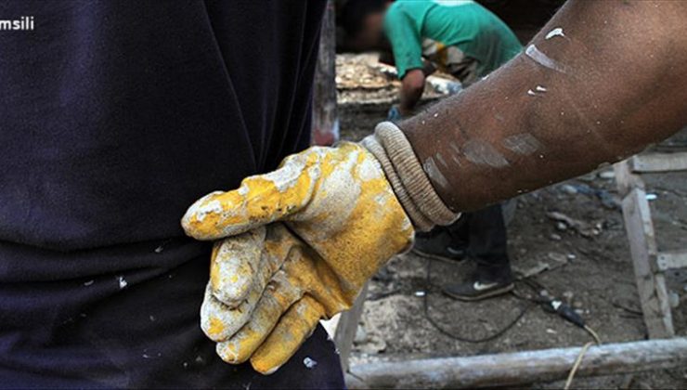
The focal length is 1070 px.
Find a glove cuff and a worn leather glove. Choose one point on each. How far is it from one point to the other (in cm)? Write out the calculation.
Glove cuff: at (408, 177), depth ≈ 83.0 cm
Worn leather glove: at (303, 244), depth ≈ 86.8 cm
Difference in the image plane ≈ 9.8 cm
Depth difference = 86.8 - 83.0 = 3.8 cm
Distance = sqrt(difference in the image plane^2 + depth difference^2) = sqrt(9.8^2 + 3.8^2) = 10.5 cm
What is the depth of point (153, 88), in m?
0.79
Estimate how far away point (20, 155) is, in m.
0.79
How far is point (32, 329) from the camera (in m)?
0.82
